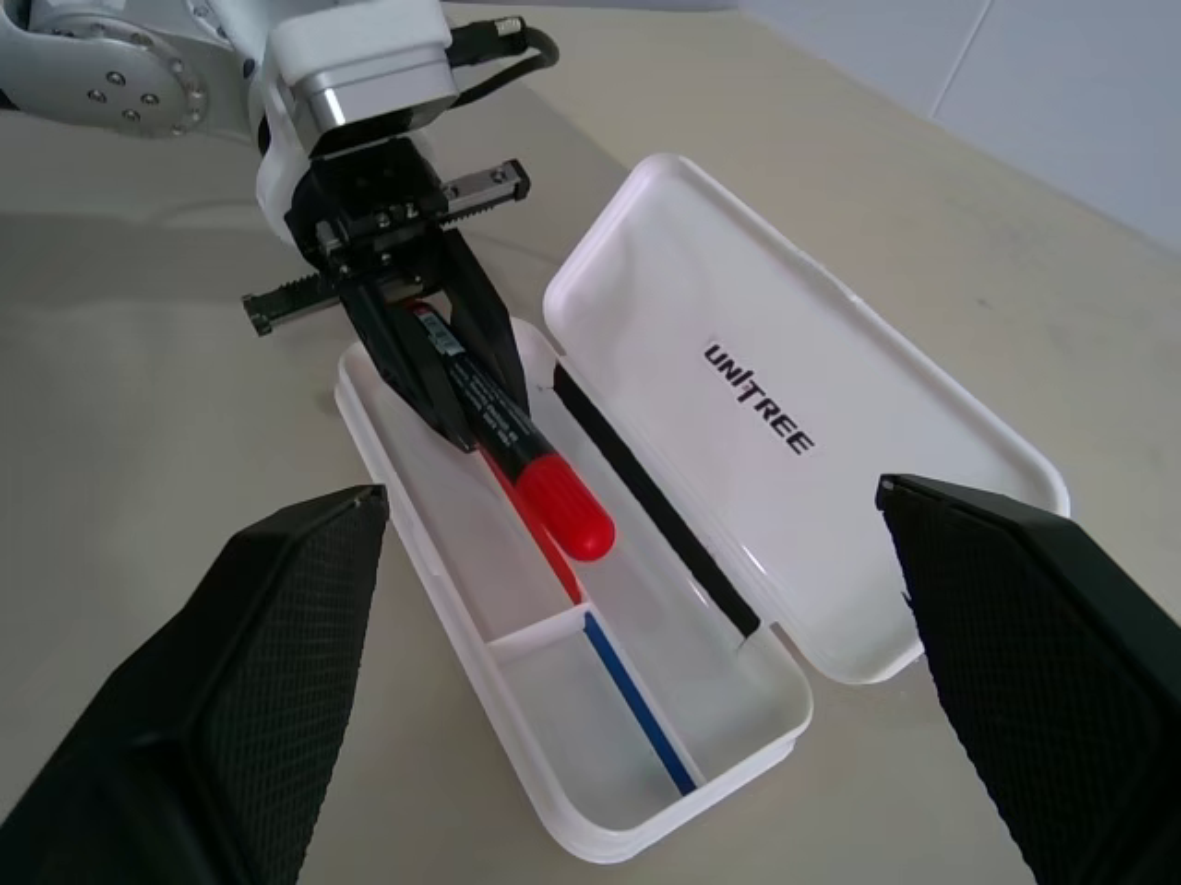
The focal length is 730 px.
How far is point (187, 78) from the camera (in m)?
0.248
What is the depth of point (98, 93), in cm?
25.0
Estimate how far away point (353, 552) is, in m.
0.089
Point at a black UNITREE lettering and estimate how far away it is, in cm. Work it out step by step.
Position in the image: (740, 378)
Edges: (711, 346), (802, 453)
Apparent size = √((802 - 711)² + (453 - 346)²) = 140 px
Physical size ≈ 5.0 cm
Depth = focal length × physical size / apparent size = 730 × 5.0 / 140 = 26.1 cm
